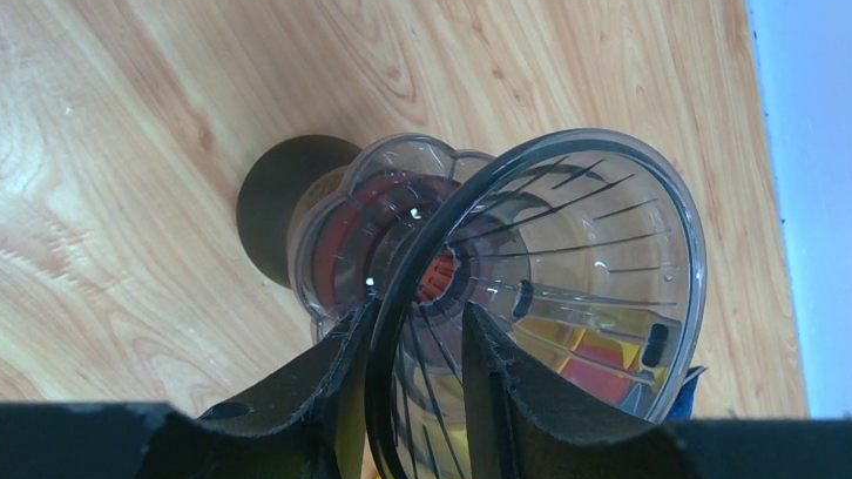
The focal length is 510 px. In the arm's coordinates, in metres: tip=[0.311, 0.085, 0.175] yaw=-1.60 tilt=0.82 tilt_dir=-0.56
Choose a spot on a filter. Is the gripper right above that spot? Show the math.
Filter: pixel (560, 241)
Spot straight below the gripper: (282, 228)
Gap right in the picture ≈ 0.042 m
Gap up in the picture ≈ 0.019 m (as if seen from straight overhead; perspective puts the point's pixel below the landing spot)
Picture right, in the arm's axes = (cos(yaw), sin(yaw)) = (cos(-1.60), sin(-1.60)) = (-0.029, -1.000)
Picture up, in the arm's axes = (-sin(yaw), cos(yaw)) = (1.000, -0.029)
Move = gap right · picture right + gap up · picture up = 0.042 · (-0.029, -1.000) + 0.019 · (1.000, -0.029) = (0.018, -0.043) m
New position = tip + move = (0.311, 0.085) + (0.018, -0.043) = (0.329, 0.042) m
Distance to move = √(0.018² + (-0.043)²) = 0.047 m
Lined up (within 0.02 m)? 0.047 ≥ 0.02, so no
